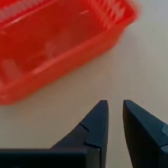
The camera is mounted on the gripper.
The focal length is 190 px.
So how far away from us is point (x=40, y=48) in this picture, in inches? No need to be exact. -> Judging by eye, point (x=40, y=48) is 8 inches from the camera.
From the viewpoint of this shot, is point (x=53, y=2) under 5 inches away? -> No
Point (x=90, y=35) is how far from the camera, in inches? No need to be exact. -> Judging by eye, point (x=90, y=35) is 8 inches from the camera.
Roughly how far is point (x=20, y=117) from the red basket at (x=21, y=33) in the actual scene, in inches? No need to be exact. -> The straight-line distance between point (x=20, y=117) and the red basket at (x=21, y=33) is 4 inches.
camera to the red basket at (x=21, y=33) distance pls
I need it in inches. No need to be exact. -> Looking through the camera, the red basket at (x=21, y=33) is about 9 inches away.
